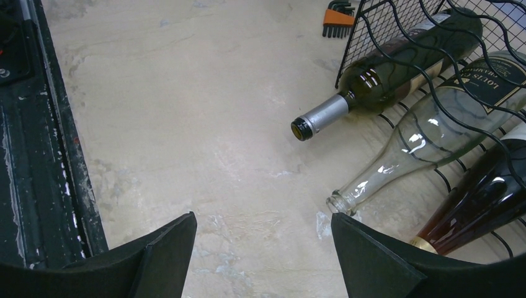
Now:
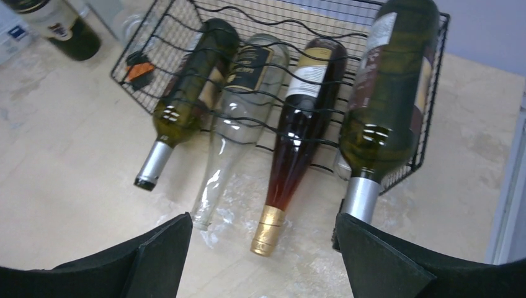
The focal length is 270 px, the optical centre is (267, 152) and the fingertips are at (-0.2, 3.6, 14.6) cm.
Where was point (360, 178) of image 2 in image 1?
out of view
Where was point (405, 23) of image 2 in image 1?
out of view
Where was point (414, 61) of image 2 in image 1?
out of view
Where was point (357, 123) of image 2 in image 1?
out of view
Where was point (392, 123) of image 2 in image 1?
out of view
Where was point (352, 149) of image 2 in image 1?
out of view
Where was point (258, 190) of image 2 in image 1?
[401, 214]
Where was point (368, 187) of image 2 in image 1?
out of view
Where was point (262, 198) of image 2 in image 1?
[402, 224]
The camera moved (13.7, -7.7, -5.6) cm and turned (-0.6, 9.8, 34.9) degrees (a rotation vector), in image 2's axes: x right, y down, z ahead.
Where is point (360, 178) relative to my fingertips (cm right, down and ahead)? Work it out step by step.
Same point in image 1: out of view, so can't triangulate
Depth ≈ 25.0 cm
Right of the camera = (x − centre x) × depth / focal length = (360 − 267) × 25.0 / 270 = 8.6 cm
Down from the camera = (y − centre y) × depth / focal length = (178 − 152) × 25.0 / 270 = 2.4 cm
Offset = (right, down, depth) − fingertips = (8.6, 2.4, 25.0) − (-0.2, 3.6, 14.6) = (8.8, -1.2, 10.4) cm
Is that point where the fingertips would close? no
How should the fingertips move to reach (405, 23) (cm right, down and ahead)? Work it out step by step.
Same point in image 1: out of view, so can't triangulate
Depth ≈ 28.4 cm
Right of the camera ≈ 14.7 cm
Down from the camera ≈ -13.7 cm
Offset = (right, down, depth) − fingertips = (14.7, -13.7, 28.4) − (-0.2, 3.6, 14.6) = (14.9, -17.3, 13.8) cm
Is that point where the fingertips would close? no
